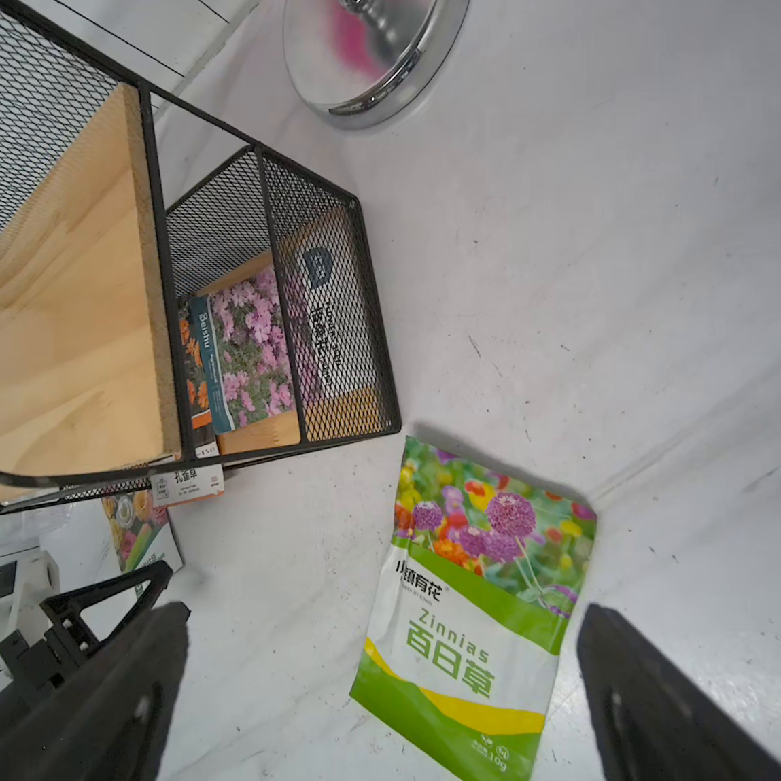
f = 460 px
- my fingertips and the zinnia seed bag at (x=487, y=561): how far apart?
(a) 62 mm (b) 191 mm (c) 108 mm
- (b) 191 mm
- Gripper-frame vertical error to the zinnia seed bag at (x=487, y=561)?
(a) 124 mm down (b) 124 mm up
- (a) 124 mm down
